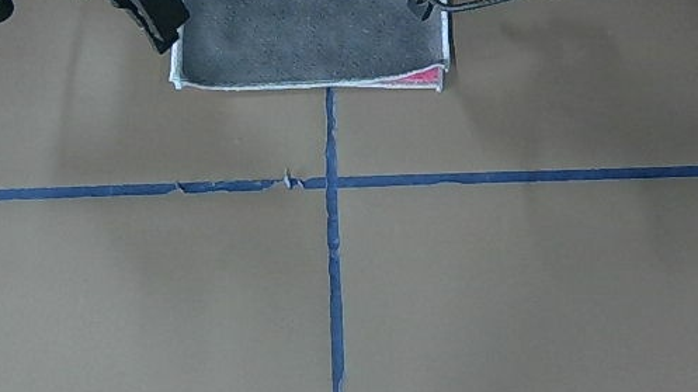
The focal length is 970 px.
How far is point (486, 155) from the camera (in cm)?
84.9
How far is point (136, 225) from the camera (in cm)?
81.2
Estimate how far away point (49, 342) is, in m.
0.775
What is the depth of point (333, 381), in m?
0.769
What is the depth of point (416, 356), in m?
0.780
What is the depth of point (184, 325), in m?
0.782
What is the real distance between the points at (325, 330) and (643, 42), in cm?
39.1
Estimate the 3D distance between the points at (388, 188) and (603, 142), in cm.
19.6
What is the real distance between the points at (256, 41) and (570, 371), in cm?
39.2
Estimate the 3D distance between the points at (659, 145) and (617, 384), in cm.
21.0
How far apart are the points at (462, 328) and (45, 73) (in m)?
0.427
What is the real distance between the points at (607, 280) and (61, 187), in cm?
46.6
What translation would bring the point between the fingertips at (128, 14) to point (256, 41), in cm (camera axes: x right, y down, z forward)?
8.5, 1.8, 11.2
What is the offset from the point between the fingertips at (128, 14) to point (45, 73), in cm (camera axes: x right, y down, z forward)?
-10.0, 4.7, 9.5
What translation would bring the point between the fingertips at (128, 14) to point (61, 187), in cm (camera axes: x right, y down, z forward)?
-7.2, 14.3, 5.3
